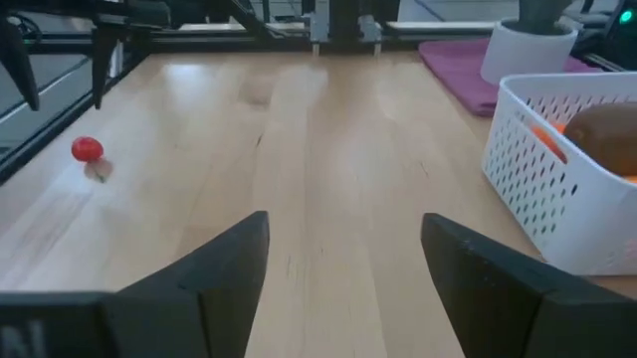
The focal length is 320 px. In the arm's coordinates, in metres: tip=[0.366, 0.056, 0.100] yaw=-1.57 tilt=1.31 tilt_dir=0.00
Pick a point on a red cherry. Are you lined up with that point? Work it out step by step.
Red cherry: pixel (87, 149)
Going straight down, the gripper lands: below the picture
Gap right in the picture ≈ -0.235 m
Gap up in the picture ≈ 0.189 m
Picture right, in the arm's axes = (cos(yaw), sin(yaw)) = (cos(-1.57), sin(-1.57)) = (0.001, -1.000)
Picture up, in the arm's axes = (-sin(yaw), cos(yaw)) = (1.000, 0.001)
Move = gap right · picture right + gap up · picture up = -0.235 · (0.001, -1.000) + 0.189 · (1.000, 0.001) = (0.189, 0.235) m
Target = tip + move = (0.366, 0.056) + (0.189, 0.235) = (0.555, 0.291) m
Length of the move = √(0.189² + 0.235²) = 0.302 m
Lined up (within 0.02 m)? 0.302 ≥ 0.02, so no
